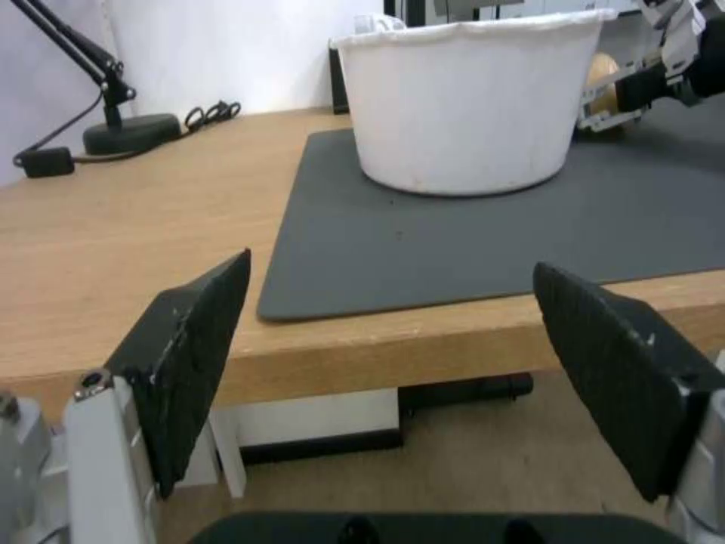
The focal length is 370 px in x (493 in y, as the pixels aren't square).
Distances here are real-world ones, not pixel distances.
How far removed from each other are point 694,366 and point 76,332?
10.93 inches

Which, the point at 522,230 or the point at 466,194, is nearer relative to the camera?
the point at 522,230

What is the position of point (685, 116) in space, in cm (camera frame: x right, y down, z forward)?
(39.4, -14.3, 44.2)

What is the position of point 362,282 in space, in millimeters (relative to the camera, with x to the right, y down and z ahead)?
(1, 4, 223)

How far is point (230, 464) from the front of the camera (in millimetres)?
1037

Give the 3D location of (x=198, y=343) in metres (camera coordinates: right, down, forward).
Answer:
(-0.041, 0.013, 0.093)

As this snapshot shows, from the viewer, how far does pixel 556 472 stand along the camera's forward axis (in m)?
1.03

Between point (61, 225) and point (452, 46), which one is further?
point (61, 225)

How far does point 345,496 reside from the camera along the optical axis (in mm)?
1040

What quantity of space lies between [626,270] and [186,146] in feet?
1.93

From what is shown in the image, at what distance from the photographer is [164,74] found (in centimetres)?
75.7

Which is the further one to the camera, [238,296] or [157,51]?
[157,51]

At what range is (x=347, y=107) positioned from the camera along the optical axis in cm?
66.7

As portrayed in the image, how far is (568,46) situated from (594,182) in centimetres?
9.5

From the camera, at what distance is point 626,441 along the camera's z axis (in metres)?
0.09

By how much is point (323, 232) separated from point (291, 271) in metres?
0.05

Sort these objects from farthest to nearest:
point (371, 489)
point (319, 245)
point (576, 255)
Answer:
point (371, 489)
point (319, 245)
point (576, 255)

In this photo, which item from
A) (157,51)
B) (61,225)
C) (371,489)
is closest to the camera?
(61,225)

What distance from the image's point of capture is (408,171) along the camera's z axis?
0.30 metres

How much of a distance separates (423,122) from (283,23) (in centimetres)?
58.3

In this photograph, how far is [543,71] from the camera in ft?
0.85

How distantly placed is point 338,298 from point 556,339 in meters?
0.12

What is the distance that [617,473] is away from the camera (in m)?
1.01
